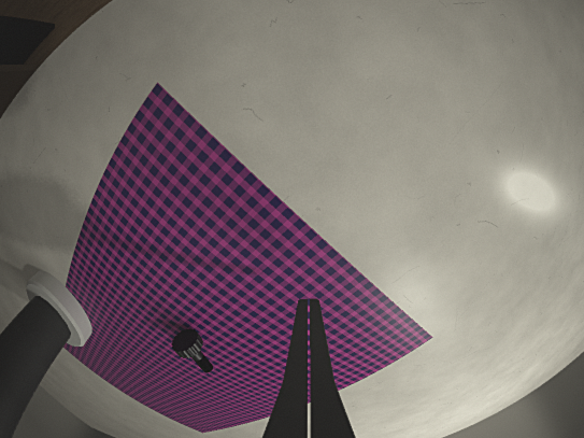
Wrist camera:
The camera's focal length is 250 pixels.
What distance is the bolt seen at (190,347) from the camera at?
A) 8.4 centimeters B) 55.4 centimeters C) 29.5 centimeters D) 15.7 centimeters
D
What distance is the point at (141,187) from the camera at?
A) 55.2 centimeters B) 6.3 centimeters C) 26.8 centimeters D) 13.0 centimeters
D
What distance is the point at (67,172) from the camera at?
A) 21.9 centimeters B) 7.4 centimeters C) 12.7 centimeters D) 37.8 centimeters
C
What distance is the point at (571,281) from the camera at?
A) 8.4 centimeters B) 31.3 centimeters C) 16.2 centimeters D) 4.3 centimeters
C
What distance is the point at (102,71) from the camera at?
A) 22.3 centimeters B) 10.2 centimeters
B
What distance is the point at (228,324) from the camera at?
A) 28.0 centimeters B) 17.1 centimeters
B
